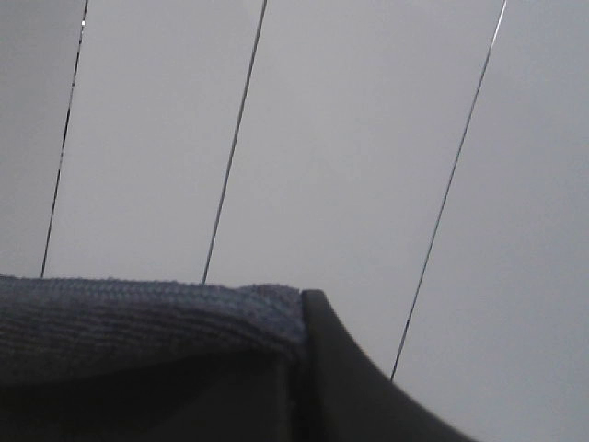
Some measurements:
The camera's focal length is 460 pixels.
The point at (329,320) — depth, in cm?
Depth: 9.8 centimetres.
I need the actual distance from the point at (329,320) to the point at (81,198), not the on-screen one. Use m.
It's about 0.539 metres.
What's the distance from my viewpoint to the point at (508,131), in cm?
The camera is 53.8 centimetres from the point at (508,131).
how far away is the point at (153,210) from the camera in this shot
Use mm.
The depth is 568 millimetres.
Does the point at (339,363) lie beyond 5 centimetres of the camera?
Yep
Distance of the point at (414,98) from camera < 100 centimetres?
Yep
